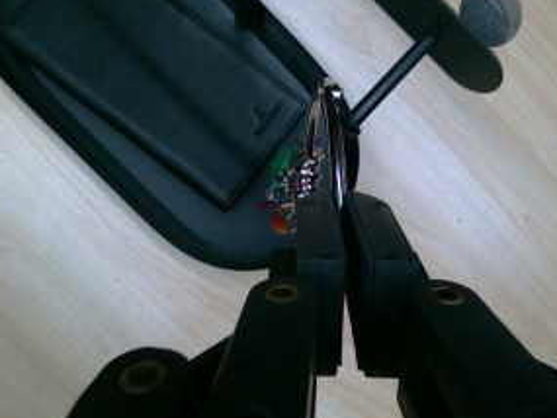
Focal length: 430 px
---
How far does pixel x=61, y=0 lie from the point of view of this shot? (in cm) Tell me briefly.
About 28.6 centimetres.
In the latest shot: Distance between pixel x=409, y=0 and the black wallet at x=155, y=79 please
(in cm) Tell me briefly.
Roughly 20.5 centimetres in a straight line.
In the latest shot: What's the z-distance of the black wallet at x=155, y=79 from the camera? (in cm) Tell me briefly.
Close to 29.2 centimetres.
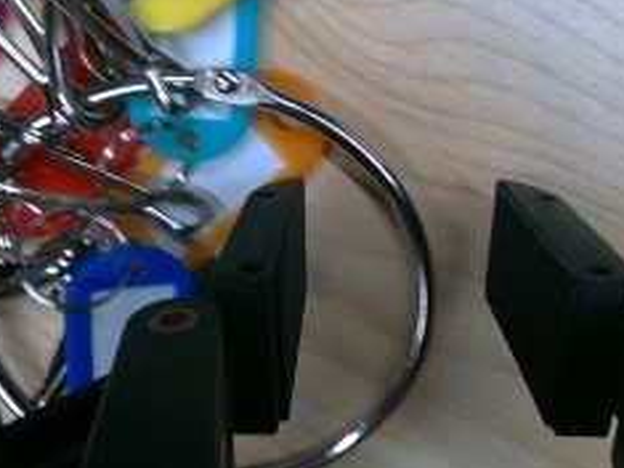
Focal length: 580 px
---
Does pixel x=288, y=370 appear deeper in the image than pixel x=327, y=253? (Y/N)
N
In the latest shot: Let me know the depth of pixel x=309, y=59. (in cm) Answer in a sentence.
Its depth is about 10.8 centimetres.
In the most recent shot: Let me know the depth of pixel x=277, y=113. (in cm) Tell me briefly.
Maybe 10.6 centimetres.
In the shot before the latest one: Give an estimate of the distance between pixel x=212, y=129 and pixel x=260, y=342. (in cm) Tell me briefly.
Best guess: 24.6 centimetres.
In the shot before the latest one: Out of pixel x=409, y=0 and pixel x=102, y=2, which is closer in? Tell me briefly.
Pixel x=409, y=0, by the look of it.
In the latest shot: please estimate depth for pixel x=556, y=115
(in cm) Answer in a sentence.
It's 10.9 centimetres away.
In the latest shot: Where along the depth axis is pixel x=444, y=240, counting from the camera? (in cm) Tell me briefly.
About 11.5 centimetres.
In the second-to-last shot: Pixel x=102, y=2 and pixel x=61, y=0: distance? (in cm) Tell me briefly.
Around 2.5 centimetres, point to point.
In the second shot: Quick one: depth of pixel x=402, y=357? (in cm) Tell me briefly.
Close to 12.1 centimetres.
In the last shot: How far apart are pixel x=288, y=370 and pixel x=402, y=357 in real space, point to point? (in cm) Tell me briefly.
Approximately 4.7 centimetres.
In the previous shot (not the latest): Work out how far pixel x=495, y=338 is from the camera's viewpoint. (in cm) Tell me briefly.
Close to 5.9 centimetres.
